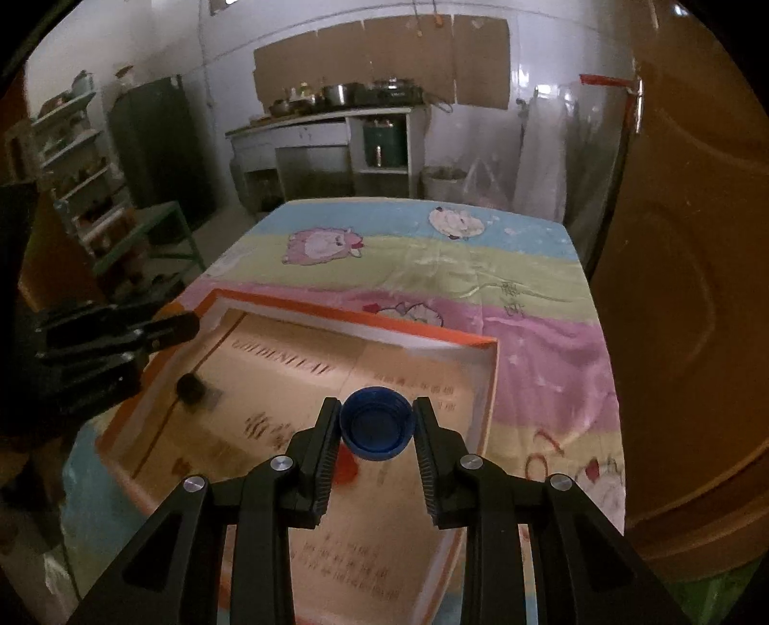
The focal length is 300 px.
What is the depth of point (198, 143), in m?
1.935
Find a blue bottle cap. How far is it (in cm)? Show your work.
Location: (377, 428)
Opposite edges: (371, 386), (384, 461)
Size in the image = √((384 - 371)² + (461 - 386)²) = 76 px
Physical size ≈ 3.1 cm
Distance from the camera = focal length · physical size / size in the image = 300 · 3.1 / 76 = 12.2 cm
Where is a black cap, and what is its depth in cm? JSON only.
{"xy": [188, 388], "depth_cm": 22.5}
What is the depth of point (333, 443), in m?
0.096
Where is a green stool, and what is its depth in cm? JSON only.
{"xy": [144, 228], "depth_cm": 102.8}
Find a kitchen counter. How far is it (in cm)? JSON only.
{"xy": [326, 120], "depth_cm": 130.8}
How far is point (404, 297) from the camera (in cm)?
30.6
